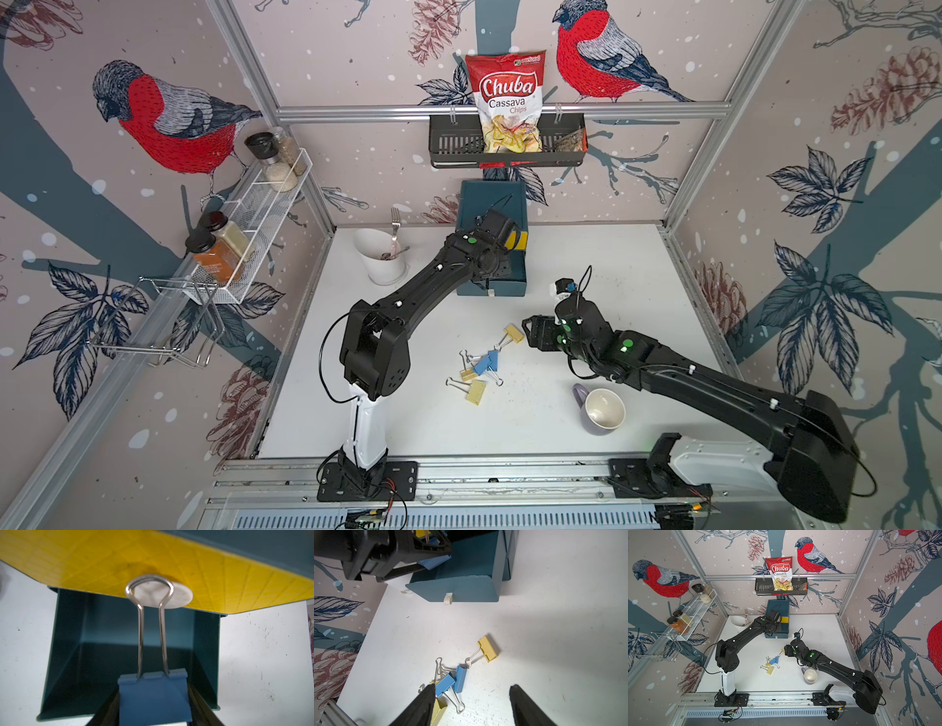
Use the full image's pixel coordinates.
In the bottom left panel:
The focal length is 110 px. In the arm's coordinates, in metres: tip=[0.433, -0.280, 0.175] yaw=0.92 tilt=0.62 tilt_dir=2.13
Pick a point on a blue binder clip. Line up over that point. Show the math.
Blue binder clip: at (153, 701)
Where the gripper would land: (155, 687)
Gap right in the picture ≈ -0.006 m
Gap up in the picture ≈ 0.000 m
Picture right, in the arm's axes = (cos(yaw), sin(yaw)) = (cos(0.92), sin(0.92)) = (0.606, 0.796)
Picture up, in the arm's axes = (-sin(yaw), cos(yaw)) = (-0.796, 0.606)
Move = gap right × picture right + gap up × picture up = -0.006 × (0.606, 0.796) + 0.000 × (-0.796, 0.606) = (-0.004, -0.005) m
Target = tip + move = (0.433, -0.280) + (-0.004, -0.005) = (0.429, -0.285) m
Length of the move = √((-0.004)² + (-0.005)²) = 0.006 m
Lined up before moving (within 0.02 m)? 0.006 < 0.02, so yes
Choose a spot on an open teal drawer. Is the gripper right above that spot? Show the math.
Open teal drawer: at (68, 648)
Where the gripper would land: (155, 687)
Gap right in the picture ≈ -0.092 m
Gap up in the picture ≈ 0.030 m
Picture right, in the arm's axes = (cos(yaw), sin(yaw)) = (cos(0.92), sin(0.92)) = (0.606, 0.796)
Picture up, in the arm's axes = (-sin(yaw), cos(yaw)) = (-0.796, 0.606)
Move = gap right × picture right + gap up × picture up = -0.092 × (0.606, 0.796) + 0.030 × (-0.796, 0.606) = (-0.080, -0.055) m
Target = tip + move = (0.433, -0.280) + (-0.080, -0.055) = (0.353, -0.335) m
Length of the move = √((-0.080)² + (-0.055)²) = 0.097 m
Lined up (within 0.02 m)? 0.097 ≥ 0.02, so no
